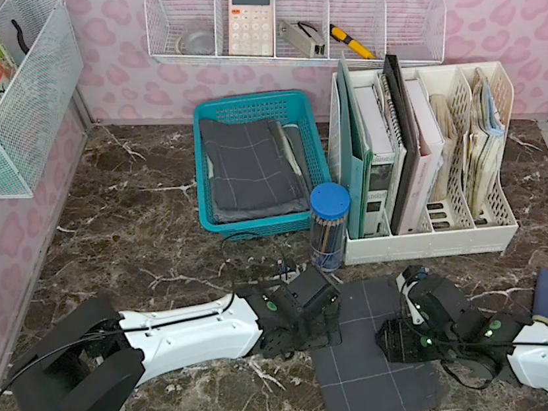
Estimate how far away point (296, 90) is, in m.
1.21
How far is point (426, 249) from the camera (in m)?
0.96
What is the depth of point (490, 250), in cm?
99.2
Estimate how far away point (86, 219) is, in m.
1.05
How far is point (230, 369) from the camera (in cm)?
85.4
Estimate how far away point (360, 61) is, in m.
0.99
